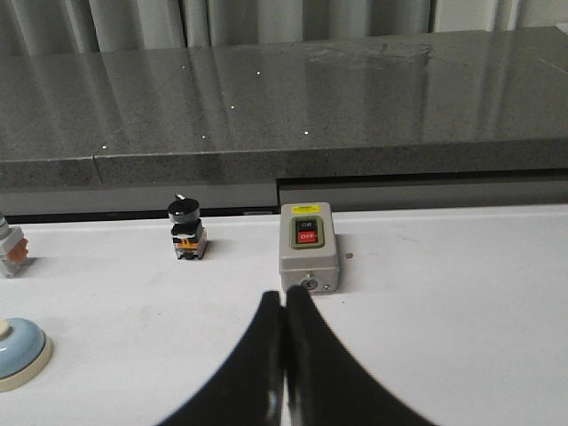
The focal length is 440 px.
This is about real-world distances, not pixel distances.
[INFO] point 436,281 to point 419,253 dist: 4.9 cm
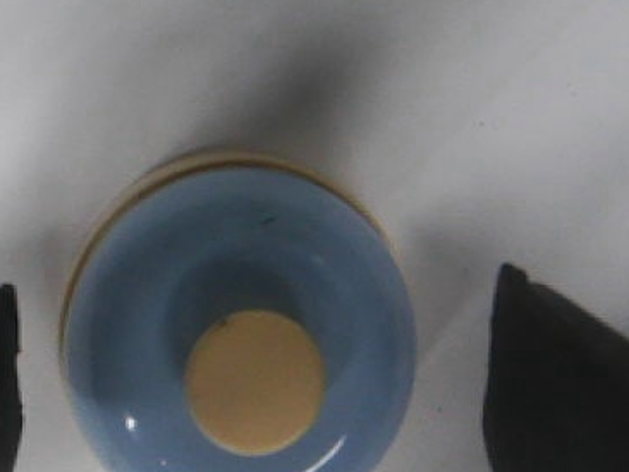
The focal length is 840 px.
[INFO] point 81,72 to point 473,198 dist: 7.7 cm
